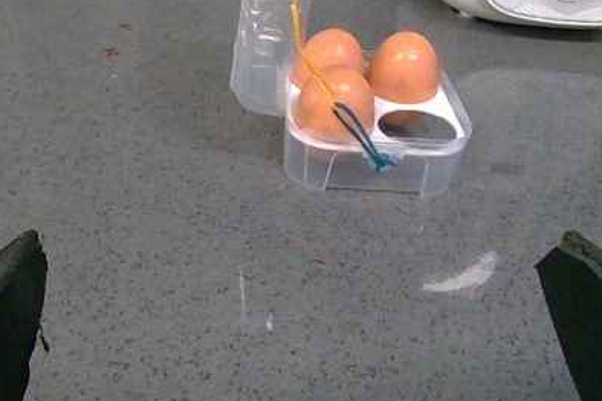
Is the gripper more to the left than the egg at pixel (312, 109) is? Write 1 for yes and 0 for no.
1
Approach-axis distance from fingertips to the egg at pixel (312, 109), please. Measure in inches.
7.9 inches
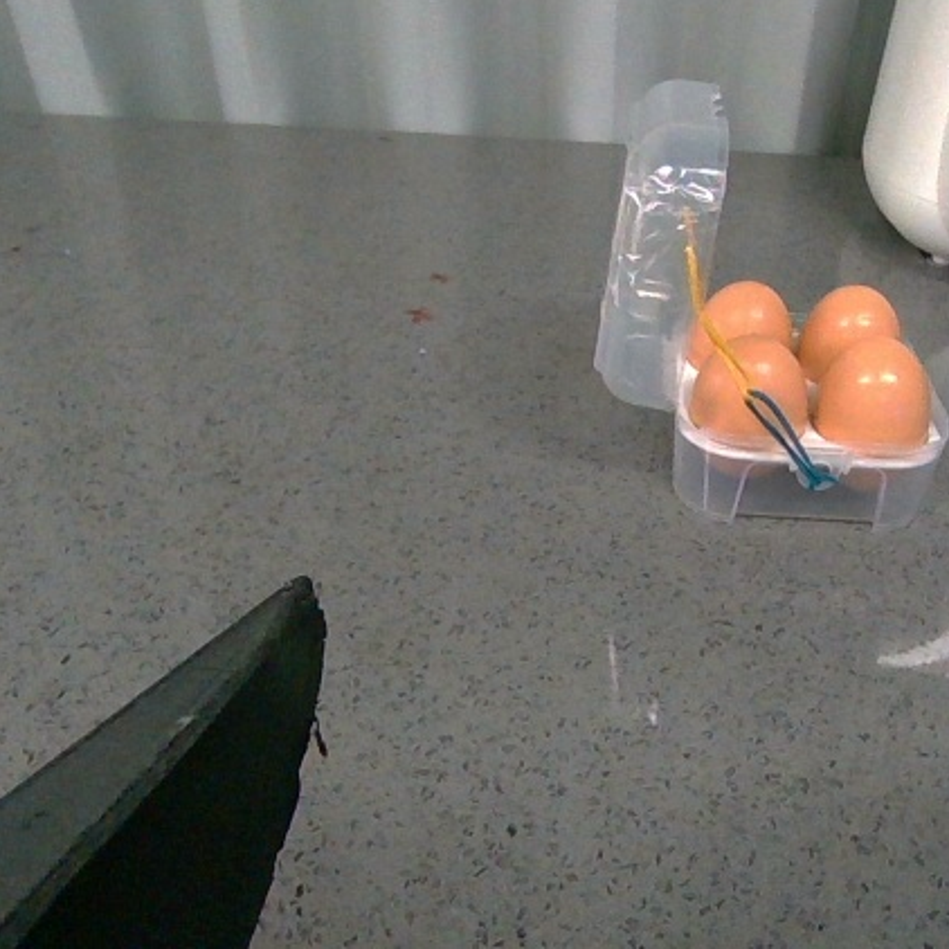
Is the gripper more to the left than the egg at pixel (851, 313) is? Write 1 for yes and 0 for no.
1
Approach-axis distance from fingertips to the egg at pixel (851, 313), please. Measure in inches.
9.7 inches
